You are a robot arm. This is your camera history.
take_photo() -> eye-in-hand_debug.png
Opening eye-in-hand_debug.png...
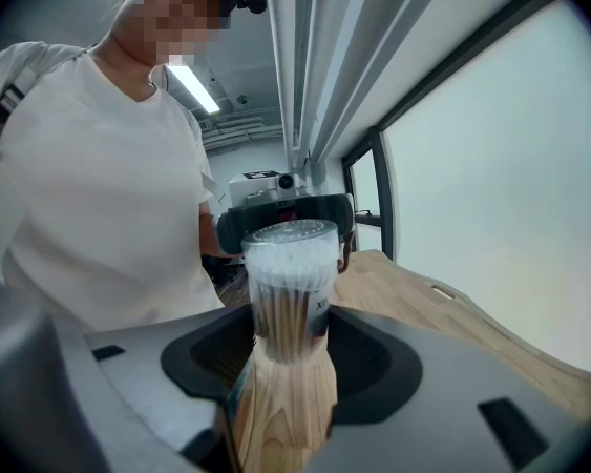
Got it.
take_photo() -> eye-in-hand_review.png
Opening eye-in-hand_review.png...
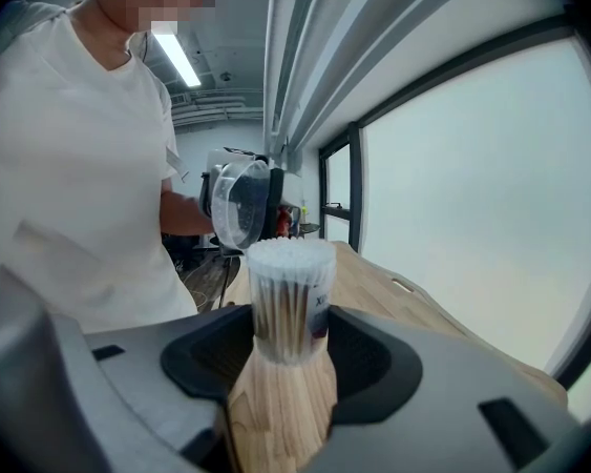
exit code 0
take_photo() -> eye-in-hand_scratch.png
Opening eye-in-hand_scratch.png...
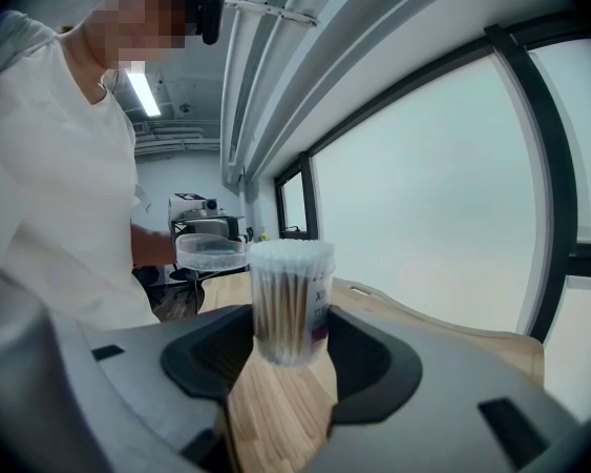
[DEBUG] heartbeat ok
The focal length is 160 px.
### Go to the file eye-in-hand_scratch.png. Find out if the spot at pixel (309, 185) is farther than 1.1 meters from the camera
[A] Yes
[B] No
A

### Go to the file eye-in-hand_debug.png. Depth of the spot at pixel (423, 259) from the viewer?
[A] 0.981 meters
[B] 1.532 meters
A

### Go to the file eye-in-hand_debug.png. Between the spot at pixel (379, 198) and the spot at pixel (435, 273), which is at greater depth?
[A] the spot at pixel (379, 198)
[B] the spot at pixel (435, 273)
A

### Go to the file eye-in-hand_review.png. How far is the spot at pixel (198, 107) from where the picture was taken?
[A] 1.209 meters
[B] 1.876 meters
B

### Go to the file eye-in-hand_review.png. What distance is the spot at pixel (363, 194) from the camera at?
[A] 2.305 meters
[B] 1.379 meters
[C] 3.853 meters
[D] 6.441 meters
B

